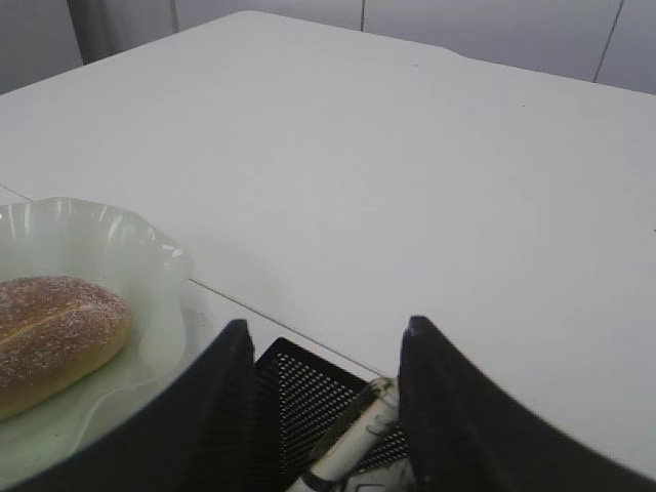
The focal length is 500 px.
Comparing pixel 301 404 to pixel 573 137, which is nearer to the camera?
pixel 301 404

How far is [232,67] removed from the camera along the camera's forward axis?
0.730m

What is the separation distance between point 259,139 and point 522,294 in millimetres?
321

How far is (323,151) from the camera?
53.5 cm

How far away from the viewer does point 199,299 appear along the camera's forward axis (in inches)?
14.28

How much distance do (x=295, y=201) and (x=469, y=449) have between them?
397mm

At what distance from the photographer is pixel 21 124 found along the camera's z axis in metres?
0.579

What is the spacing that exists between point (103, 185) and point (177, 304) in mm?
241

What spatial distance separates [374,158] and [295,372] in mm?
356

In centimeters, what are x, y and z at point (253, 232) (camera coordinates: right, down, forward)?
(-6.4, 0.5, 42.5)

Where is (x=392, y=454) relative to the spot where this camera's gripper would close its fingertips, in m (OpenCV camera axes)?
(0.022, 0.051, 0.049)

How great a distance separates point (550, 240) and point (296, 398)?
297 millimetres

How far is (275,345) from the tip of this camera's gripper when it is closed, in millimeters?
79

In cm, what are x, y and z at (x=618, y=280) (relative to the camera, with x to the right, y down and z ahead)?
(21.6, 4.0, 38.0)

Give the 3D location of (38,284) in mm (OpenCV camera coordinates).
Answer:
(-163, 32, 284)

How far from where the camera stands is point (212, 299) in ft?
1.189

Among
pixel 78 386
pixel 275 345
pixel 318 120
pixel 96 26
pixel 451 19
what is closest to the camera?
pixel 275 345

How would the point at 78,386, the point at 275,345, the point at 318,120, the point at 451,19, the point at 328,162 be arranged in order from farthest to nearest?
the point at 451,19, the point at 318,120, the point at 328,162, the point at 78,386, the point at 275,345

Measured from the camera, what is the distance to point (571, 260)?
39.6cm

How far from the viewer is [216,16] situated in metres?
1.094

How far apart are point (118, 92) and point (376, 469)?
618 millimetres

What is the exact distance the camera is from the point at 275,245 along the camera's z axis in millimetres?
410

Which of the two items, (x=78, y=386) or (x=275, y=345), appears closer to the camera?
(x=275, y=345)

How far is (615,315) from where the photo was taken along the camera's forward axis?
352mm

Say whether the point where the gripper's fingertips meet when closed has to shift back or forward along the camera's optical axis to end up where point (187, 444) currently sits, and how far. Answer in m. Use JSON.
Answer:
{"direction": "back", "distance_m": 0.051}

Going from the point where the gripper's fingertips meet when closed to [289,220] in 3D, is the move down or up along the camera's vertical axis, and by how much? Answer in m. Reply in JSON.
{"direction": "up", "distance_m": 0.031}

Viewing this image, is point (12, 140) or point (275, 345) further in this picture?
point (12, 140)
